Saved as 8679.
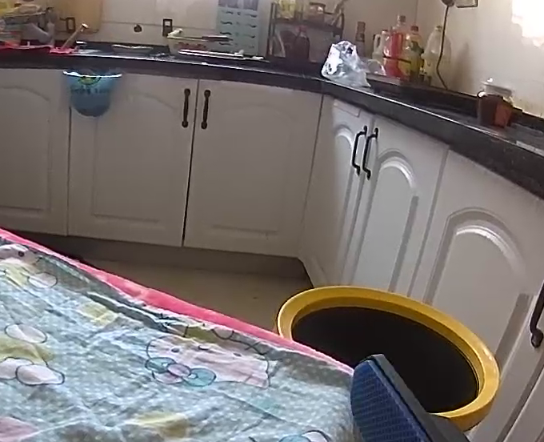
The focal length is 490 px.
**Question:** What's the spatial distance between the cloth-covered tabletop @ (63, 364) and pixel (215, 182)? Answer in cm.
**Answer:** 134.4cm

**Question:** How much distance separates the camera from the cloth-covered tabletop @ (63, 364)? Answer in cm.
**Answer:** 32.8cm

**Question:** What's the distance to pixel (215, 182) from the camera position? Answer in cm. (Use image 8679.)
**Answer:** 165.0cm

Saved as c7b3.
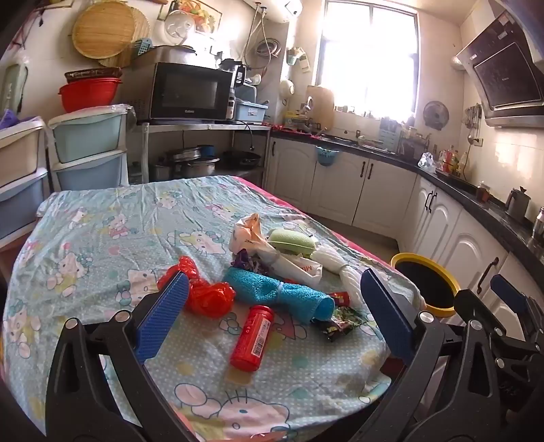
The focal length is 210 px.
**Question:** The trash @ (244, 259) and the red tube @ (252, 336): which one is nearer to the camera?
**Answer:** the red tube

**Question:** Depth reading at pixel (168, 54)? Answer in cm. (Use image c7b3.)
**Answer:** 61.9cm

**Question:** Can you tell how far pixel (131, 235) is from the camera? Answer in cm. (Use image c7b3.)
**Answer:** 38.3cm

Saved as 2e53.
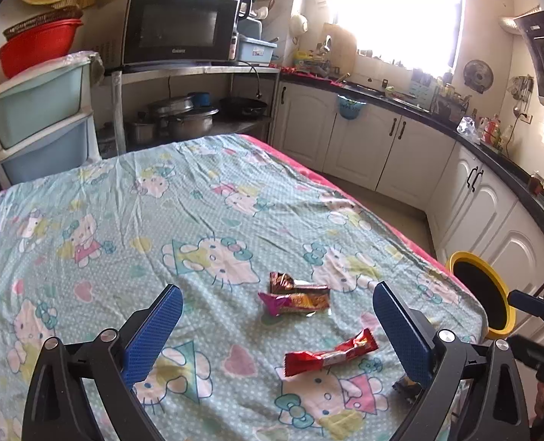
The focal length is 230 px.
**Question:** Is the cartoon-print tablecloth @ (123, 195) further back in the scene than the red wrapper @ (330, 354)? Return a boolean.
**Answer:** true

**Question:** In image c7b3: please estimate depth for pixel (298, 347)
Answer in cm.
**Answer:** 23.2cm

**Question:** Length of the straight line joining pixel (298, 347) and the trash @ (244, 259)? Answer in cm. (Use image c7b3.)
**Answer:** 15.1cm

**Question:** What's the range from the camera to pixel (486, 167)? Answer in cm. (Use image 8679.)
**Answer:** 71.3cm

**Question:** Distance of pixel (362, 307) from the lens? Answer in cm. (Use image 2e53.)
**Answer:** 27.4cm

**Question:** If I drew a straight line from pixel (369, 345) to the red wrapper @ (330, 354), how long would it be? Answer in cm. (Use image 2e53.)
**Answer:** 5.7cm

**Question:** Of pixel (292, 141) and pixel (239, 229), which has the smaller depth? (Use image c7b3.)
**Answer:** pixel (239, 229)

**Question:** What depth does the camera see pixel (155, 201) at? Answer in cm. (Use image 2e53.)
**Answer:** 37.9cm

